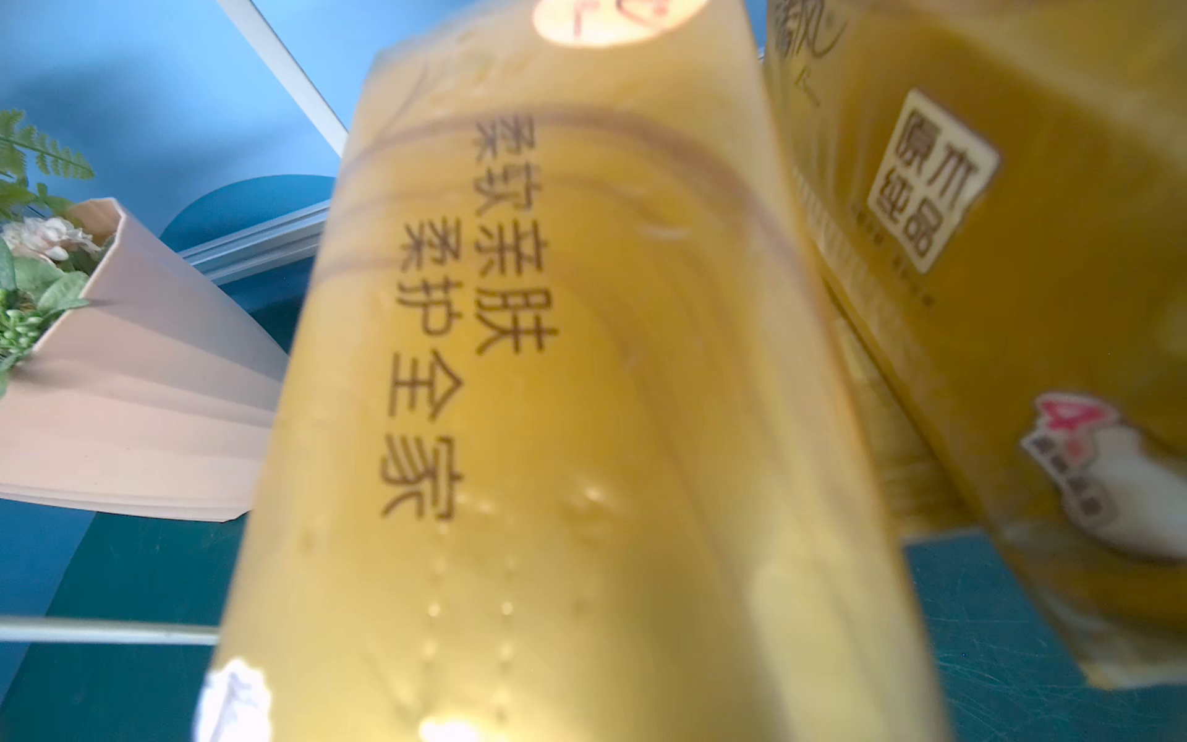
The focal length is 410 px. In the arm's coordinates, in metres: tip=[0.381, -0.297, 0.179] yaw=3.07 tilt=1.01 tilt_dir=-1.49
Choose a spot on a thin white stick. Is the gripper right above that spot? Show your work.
Thin white stick: pixel (331, 122)
Going straight down, the gripper lands at: (660, 639)
Error right in the picture ~ -0.110 m
Error up in the picture ~ 0.189 m
Picture right, in the arm's axes = (cos(yaw), sin(yaw)) = (cos(3.07), sin(3.07)) = (-0.997, 0.072)
Picture up, in the arm's axes = (-sin(yaw), cos(yaw)) = (-0.072, -0.997)
Move = error right * picture right + error up * picture up = -0.110 * (-0.997, 0.072) + 0.189 * (-0.072, -0.997) = (0.096, -0.196) m
Goal = tip + move = (0.381, -0.297) + (0.096, -0.196) = (0.477, -0.493) m
Length of the move = sqrt(0.096**2 + (-0.196)**2) = 0.218 m
Lined up (within 0.02 m)? 0.218 >= 0.02, so no
